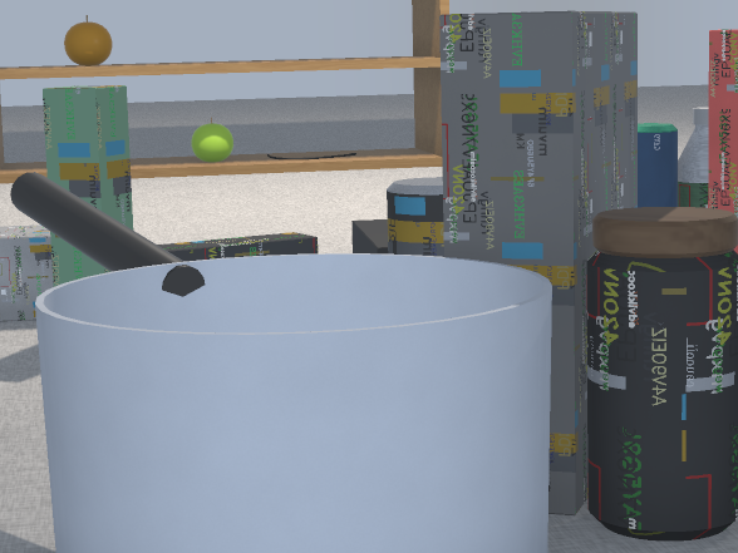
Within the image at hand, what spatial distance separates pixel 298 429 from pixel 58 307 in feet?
0.500

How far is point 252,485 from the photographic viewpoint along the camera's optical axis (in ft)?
1.838

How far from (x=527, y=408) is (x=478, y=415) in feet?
0.104

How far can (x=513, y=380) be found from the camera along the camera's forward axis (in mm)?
595

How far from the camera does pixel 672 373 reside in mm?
673

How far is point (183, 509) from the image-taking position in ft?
1.865

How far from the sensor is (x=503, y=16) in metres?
0.706

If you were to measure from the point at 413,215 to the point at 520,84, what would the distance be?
285 millimetres

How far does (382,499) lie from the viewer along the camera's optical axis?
0.566 metres

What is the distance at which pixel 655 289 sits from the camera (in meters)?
0.669

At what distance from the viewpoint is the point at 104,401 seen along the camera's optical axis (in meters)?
0.579

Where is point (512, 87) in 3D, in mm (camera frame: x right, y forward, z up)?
(62, 709, 81)

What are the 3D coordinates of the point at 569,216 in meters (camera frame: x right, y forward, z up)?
(0.086, 0.710, 0.026)

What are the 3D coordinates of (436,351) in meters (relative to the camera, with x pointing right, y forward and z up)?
(0.023, 0.566, -0.026)

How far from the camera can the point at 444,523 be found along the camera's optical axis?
22.76 inches
